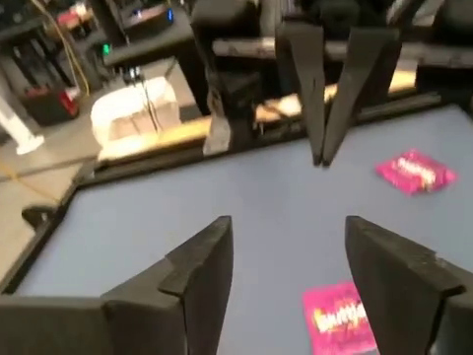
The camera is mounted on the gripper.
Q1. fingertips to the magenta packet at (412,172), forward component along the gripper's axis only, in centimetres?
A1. 31.7 cm.

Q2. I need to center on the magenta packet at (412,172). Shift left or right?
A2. Right.

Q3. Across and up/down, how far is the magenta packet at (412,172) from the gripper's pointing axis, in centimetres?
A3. Right: 19.6 cm / down: 8.2 cm.

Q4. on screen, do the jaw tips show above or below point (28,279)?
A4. Above.

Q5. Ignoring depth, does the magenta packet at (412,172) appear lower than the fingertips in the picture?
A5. No.

